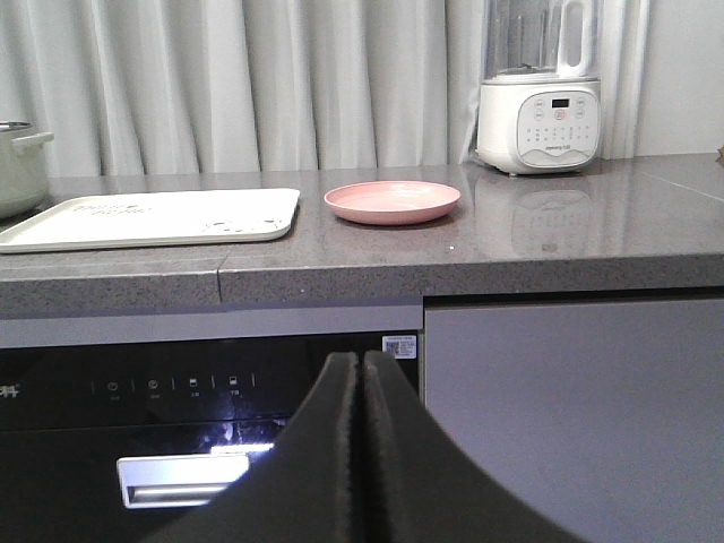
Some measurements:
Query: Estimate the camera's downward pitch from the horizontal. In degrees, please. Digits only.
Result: 21
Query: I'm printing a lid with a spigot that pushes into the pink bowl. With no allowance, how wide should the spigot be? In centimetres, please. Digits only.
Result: 18.2
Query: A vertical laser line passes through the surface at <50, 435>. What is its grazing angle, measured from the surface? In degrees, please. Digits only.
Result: 4
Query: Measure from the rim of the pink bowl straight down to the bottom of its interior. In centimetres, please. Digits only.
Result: 2.3
